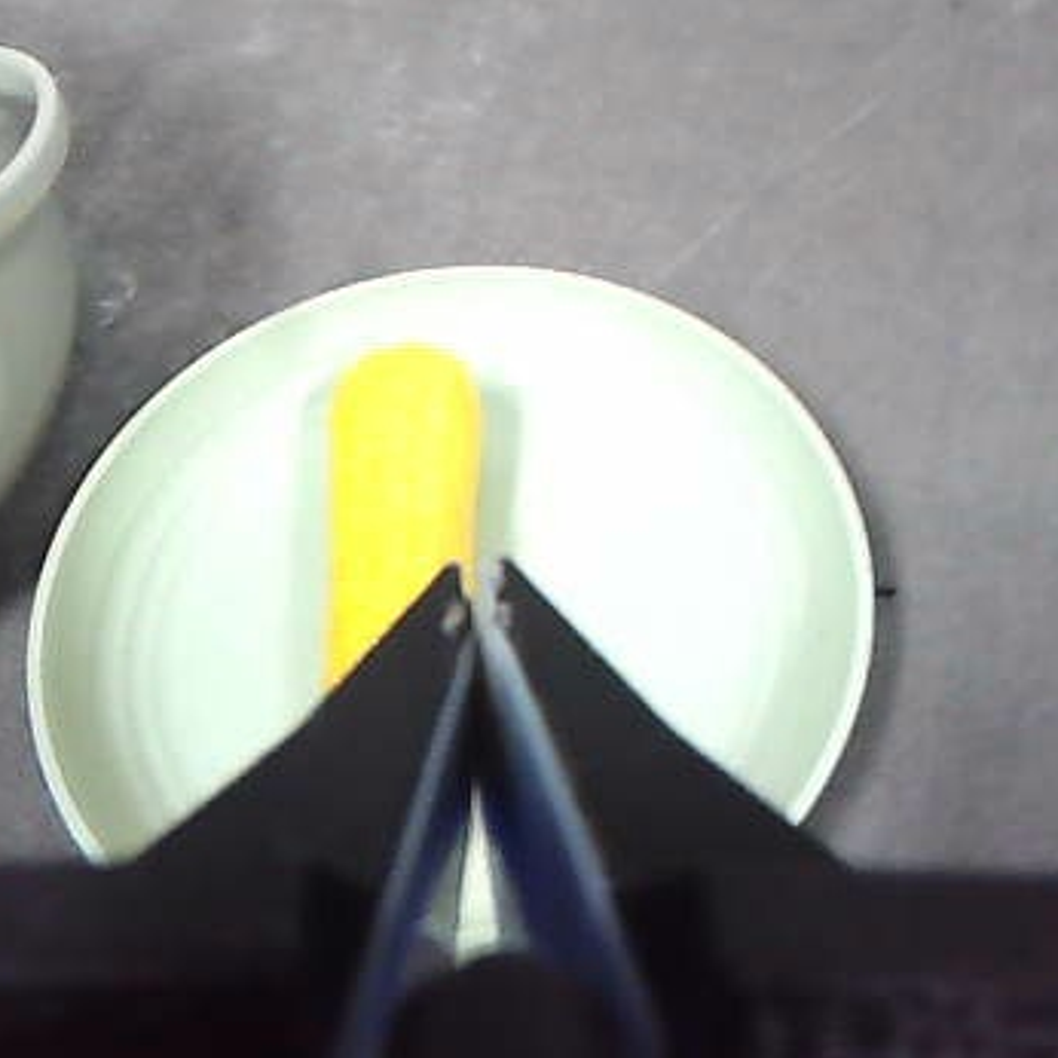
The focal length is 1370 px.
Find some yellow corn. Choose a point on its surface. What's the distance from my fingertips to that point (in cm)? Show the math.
Where the fingertips would meet: pixel (478, 598), depth ≈ 13.4 cm
Yellow corn: pixel (405, 399), depth ≈ 34.9 cm
Ahead = object depth − fingertip depth = 34.9 − 13.4 = 21.5 cm
Right of the fingertips ≈ -1.9 cm
Down from the fingertips ≈ -0.9 cm
Distance = √(ahead² + right² + down²) = √(21.5² + (-1.9)² + (-0.9)²) = 21.6 cm
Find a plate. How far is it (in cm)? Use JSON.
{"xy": [662, 487], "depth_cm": 36.5}
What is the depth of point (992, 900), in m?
0.057
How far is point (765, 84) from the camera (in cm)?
47.9
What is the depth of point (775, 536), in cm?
34.7
